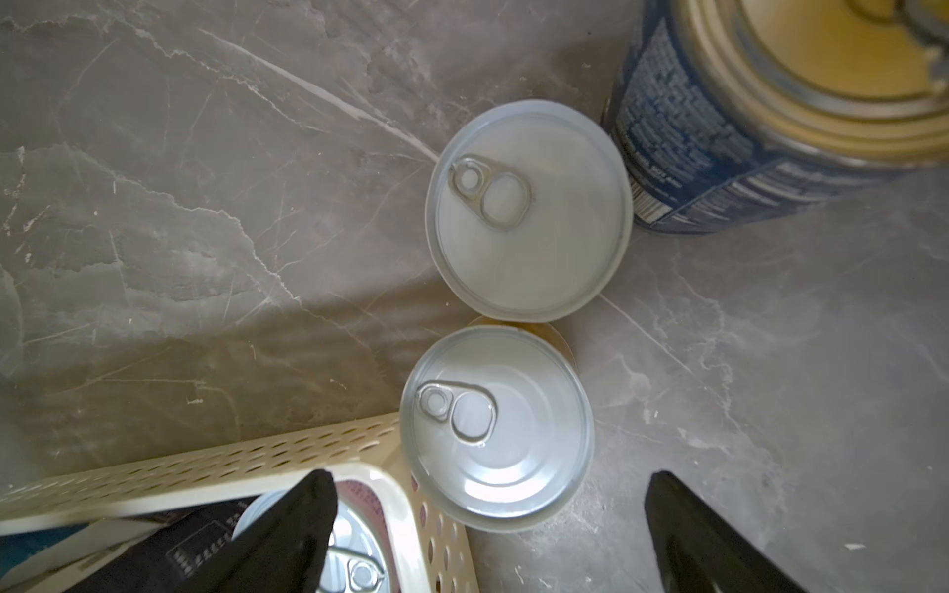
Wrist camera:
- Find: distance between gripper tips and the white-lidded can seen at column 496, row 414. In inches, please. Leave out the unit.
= 1.5
